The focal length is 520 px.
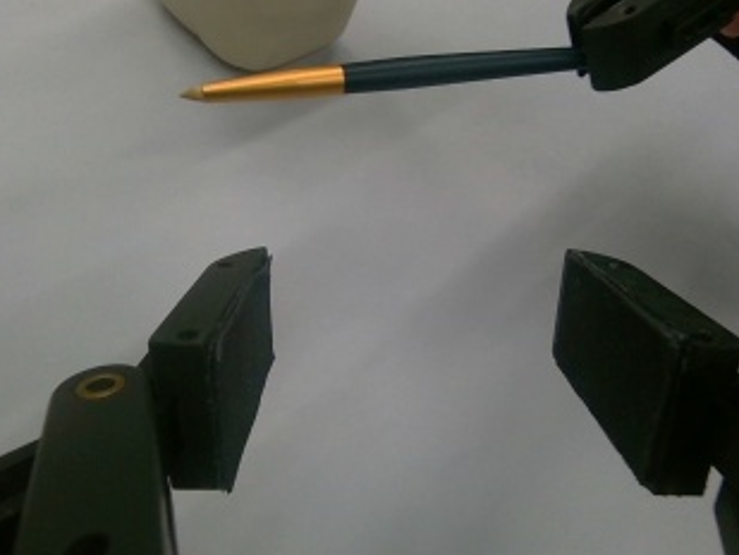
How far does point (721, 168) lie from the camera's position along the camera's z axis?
35.0 centimetres

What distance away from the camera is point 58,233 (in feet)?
0.591

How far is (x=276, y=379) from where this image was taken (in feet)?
0.598

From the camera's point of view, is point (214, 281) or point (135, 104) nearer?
point (214, 281)

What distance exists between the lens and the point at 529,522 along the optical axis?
7.43 inches

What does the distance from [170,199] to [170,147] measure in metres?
0.027

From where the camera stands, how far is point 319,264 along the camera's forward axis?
0.692 feet

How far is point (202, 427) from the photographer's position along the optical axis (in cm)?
7.4

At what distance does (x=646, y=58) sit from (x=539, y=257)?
123 mm

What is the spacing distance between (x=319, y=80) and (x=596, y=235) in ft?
0.658

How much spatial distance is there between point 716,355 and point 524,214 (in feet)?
0.667

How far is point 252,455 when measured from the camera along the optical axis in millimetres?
167

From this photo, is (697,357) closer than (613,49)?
Yes

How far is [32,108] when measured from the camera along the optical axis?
0.656 ft

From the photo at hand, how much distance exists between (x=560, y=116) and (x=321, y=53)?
15.0cm

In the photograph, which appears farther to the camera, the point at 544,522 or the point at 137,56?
the point at 137,56

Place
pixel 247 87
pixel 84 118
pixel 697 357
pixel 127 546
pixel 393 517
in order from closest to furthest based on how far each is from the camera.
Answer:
pixel 127 546, pixel 697 357, pixel 247 87, pixel 393 517, pixel 84 118

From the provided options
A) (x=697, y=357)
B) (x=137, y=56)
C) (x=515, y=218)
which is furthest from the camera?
(x=515, y=218)

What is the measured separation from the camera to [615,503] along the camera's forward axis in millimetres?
205

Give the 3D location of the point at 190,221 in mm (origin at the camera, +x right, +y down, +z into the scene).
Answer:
(-69, -22, 200)

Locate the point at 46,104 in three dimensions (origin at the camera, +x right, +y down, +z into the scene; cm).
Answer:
(-12.8, -6.9, 20.3)

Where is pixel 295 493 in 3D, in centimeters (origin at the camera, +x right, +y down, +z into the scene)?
(-2.4, 7.0, 16.6)
